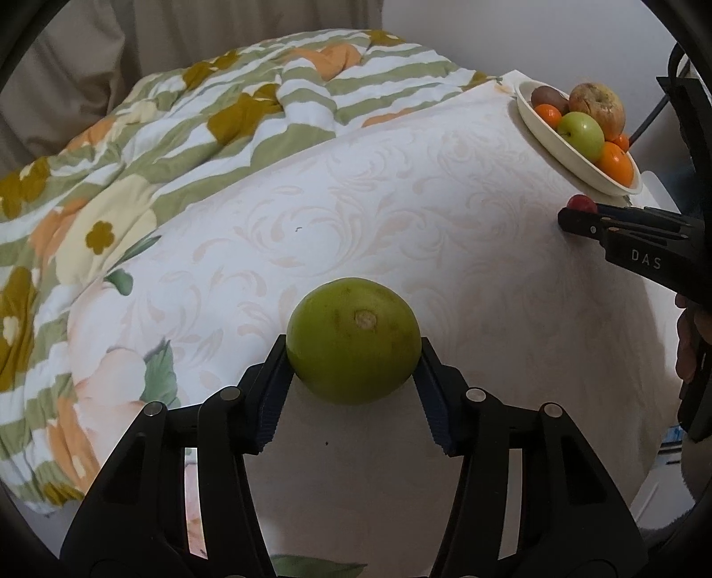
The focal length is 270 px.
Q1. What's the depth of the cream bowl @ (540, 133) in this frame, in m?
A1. ~0.199 m

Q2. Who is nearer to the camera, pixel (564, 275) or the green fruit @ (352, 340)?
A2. the green fruit @ (352, 340)

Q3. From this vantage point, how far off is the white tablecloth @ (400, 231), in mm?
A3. ~165 mm

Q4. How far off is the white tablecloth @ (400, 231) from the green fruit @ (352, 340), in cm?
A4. ~9.7 cm

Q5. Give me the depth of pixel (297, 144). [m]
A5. ~0.367 m

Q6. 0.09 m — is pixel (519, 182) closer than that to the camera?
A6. no

